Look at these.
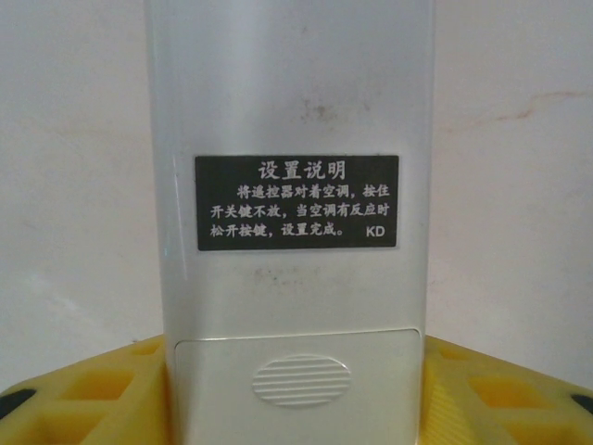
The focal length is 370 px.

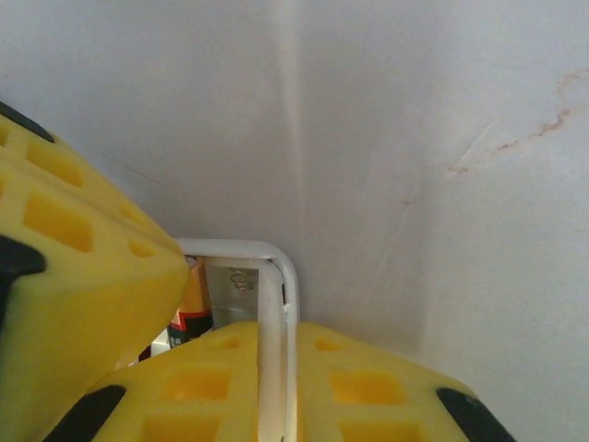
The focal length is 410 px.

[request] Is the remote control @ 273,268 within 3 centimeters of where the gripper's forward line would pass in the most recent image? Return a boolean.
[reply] true
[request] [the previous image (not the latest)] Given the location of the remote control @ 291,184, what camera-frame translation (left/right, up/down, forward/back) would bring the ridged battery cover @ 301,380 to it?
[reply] 0 centimeters to the left, 4 centimeters up, 0 centimeters back
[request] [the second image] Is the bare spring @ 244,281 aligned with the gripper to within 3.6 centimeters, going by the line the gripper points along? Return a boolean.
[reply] true
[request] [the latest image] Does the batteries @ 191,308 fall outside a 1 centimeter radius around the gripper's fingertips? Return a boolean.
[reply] true
